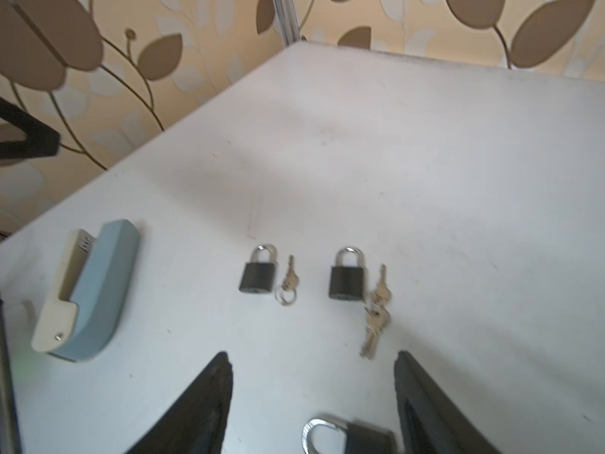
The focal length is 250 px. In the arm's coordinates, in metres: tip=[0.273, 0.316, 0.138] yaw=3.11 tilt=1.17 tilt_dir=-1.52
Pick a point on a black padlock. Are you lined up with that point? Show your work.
Black padlock: at (359, 439)
Going straight down, the gripper lands at: (342, 407)
Offset right in the picture ~ 0.012 m
Offset up in the picture ~ -0.019 m
Picture right, in the arm's axes = (cos(yaw), sin(yaw)) = (cos(3.11), sin(3.11)) = (-1.000, 0.032)
Picture up, in the arm's axes = (-sin(yaw), cos(yaw)) = (-0.032, -1.000)
Move = offset right * picture right + offset up * picture up = 0.012 * (-1.000, 0.032) + (-0.019) * (-0.032, -1.000) = (-0.011, 0.019) m
Goal = tip + move = (0.273, 0.316) + (-0.011, 0.019) = (0.262, 0.335) m
Length of the move = sqrt((-0.011)**2 + 0.019**2) = 0.022 m
Lined up (within 0.02 m)? 0.022 >= 0.02, so no
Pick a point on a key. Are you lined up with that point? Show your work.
Key: at (379, 317)
Going straight down, the gripper lands at: (342, 407)
Offset right in the picture ~ 0.037 m
Offset up in the picture ~ 0.059 m
Picture right, in the arm's axes = (cos(yaw), sin(yaw)) = (cos(3.11), sin(3.11)) = (-1.000, 0.032)
Picture up, in the arm's axes = (-sin(yaw), cos(yaw)) = (-0.032, -1.000)
Move = offset right * picture right + offset up * picture up = 0.037 * (-1.000, 0.032) + 0.059 * (-0.032, -1.000) = (-0.039, -0.058) m
Goal = tip + move = (0.273, 0.316) + (-0.039, -0.058) = (0.234, 0.258) m
Length of the move = sqrt((-0.039)**2 + (-0.058)**2) = 0.070 m
Lined up (within 0.02 m)? 0.070 >= 0.02, so no
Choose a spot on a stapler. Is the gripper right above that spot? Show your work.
Stapler: at (86, 295)
Going straight down, the gripper lands at: (342, 407)
Offset right in the picture ~ -0.247 m
Offset up in the picture ~ 0.088 m
Picture right, in the arm's axes = (cos(yaw), sin(yaw)) = (cos(3.11), sin(3.11)) = (-1.000, 0.032)
Picture up, in the arm's axes = (-sin(yaw), cos(yaw)) = (-0.032, -1.000)
Move = offset right * picture right + offset up * picture up = -0.247 * (-1.000, 0.032) + 0.088 * (-0.032, -1.000) = (0.244, -0.096) m
Goal = tip + move = (0.273, 0.316) + (0.244, -0.096) = (0.517, 0.220) m
Length of the move = sqrt(0.244**2 + (-0.096)**2) = 0.262 m
Lined up (within 0.02 m)? 0.262 >= 0.02, so no
